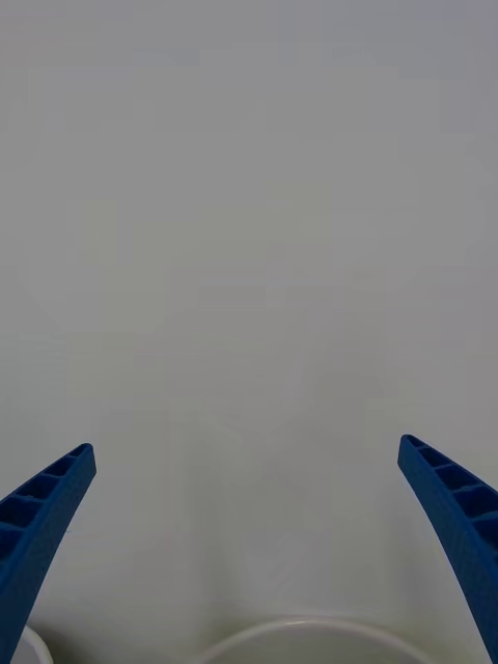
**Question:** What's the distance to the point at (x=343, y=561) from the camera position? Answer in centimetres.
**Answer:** The camera is 24.4 centimetres from the point at (x=343, y=561).

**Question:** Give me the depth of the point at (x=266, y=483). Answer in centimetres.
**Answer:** The point at (x=266, y=483) sits about 24.9 centimetres away.

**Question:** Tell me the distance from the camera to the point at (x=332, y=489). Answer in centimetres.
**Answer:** Close to 24.2 centimetres.

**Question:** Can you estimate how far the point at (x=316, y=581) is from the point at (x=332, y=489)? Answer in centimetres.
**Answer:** ~6.1 centimetres

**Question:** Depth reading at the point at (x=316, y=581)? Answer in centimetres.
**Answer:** Roughly 24.8 centimetres from the viewpoint.

